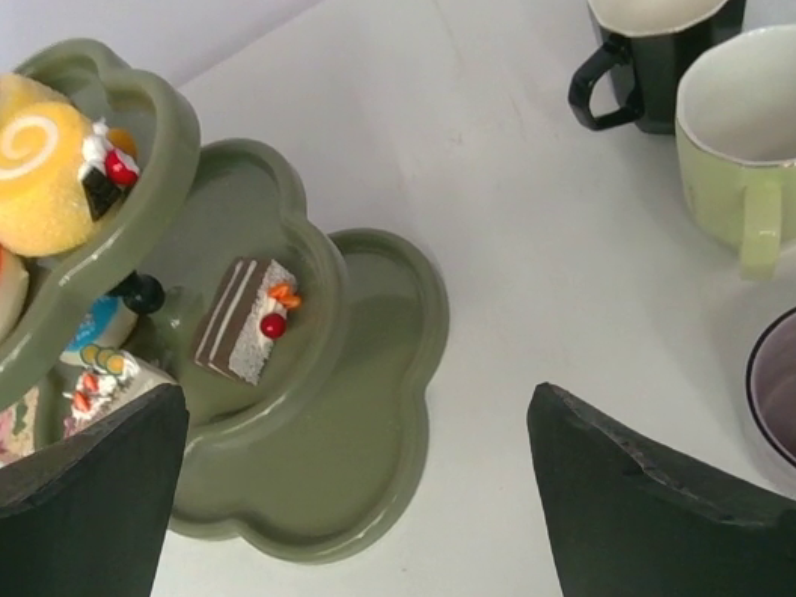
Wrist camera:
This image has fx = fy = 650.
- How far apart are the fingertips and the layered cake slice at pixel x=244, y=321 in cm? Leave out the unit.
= 19.4
